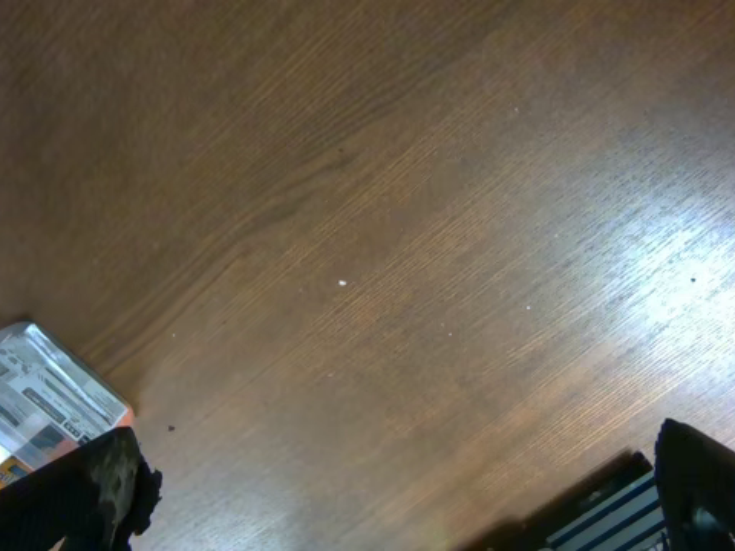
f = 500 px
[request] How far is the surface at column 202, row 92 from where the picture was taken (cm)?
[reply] 31.9 cm.
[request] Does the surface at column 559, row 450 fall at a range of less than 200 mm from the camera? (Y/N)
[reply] N.
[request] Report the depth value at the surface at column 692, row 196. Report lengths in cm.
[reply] 33.0 cm.
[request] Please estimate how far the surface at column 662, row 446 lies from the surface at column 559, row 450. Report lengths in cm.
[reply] 33.8 cm.
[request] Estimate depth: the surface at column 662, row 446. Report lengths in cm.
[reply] 8.7 cm.
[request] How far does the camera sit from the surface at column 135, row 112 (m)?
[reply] 0.324 m.
